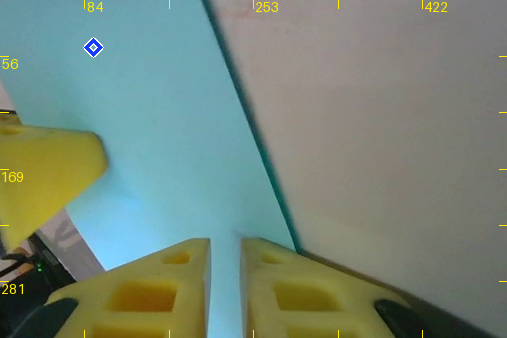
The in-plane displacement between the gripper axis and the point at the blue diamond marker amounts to 3.8 cm to the left and 4.0 cm up.
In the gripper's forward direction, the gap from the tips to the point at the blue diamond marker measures 3.8 cm.
